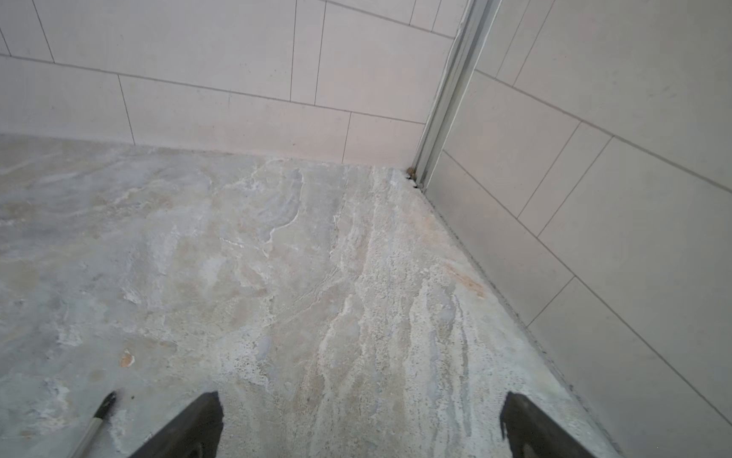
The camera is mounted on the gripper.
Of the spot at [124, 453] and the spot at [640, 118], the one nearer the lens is the spot at [124, 453].
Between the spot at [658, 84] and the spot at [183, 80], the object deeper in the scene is the spot at [183, 80].
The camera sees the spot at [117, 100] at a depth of 37.4 cm.
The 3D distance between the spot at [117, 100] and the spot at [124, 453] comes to 40.0 cm.
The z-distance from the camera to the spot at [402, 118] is 49.8 cm.
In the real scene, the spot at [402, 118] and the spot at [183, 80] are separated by 32.4 cm, point to point.
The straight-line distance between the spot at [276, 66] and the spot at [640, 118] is 41.2 cm.
